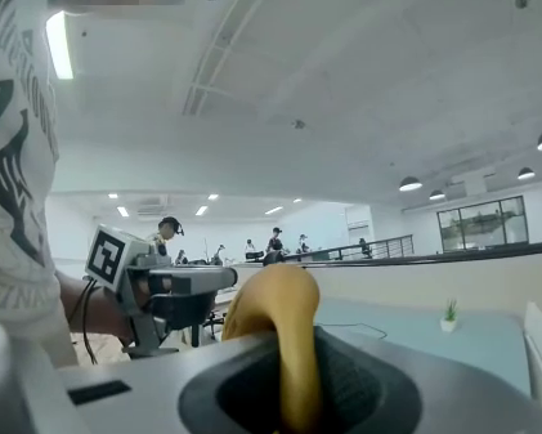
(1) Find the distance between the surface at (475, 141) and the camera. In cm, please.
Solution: That's 311.1 cm.
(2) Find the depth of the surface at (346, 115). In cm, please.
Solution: That's 318.5 cm.
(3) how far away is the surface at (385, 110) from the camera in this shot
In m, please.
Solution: Somewhere near 2.953 m.
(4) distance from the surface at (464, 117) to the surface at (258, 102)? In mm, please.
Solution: roughly 4219 mm
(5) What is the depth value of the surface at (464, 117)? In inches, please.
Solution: Looks like 103.4 in.
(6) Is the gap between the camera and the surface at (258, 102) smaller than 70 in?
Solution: no
